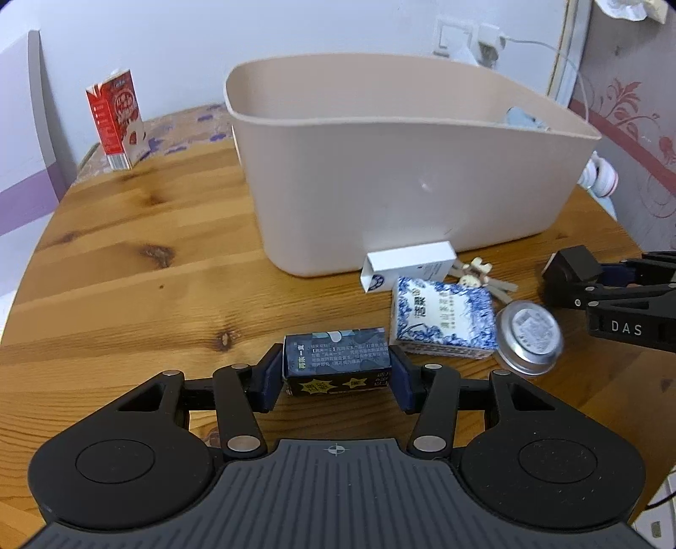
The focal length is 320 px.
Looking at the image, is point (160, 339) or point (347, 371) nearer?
point (347, 371)

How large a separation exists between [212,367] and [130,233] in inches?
6.81

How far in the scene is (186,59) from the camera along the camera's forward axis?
414mm

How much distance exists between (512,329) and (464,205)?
0.084 metres

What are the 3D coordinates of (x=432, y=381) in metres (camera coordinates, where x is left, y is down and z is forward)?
(-0.032, 0.035, 0.100)

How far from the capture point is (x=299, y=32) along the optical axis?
17.19 inches

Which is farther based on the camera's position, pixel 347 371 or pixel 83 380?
pixel 83 380

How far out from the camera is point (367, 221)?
0.176 metres

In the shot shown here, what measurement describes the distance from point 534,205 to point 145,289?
30.9 centimetres

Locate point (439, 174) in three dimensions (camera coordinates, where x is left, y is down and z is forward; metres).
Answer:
(-0.054, -0.055, 0.156)

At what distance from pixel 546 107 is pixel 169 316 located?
0.387 meters

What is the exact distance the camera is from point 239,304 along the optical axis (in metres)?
0.204

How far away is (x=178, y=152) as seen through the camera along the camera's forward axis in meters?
0.357

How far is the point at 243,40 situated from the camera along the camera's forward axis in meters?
0.421

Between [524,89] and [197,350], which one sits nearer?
[197,350]

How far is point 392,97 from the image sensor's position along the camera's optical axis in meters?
0.304

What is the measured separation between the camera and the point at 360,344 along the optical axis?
0.139 metres
